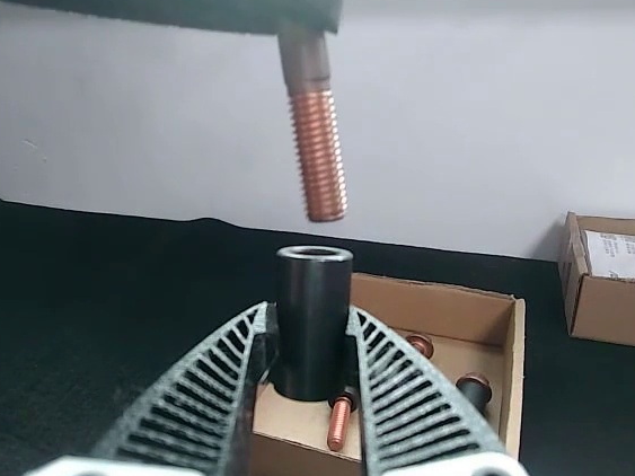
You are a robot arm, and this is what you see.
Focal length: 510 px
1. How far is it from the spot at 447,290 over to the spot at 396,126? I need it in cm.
~16.5 cm
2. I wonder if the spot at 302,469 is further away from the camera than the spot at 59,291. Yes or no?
No
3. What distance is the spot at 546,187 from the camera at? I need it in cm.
~42.3 cm
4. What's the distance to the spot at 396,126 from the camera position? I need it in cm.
~44.4 cm
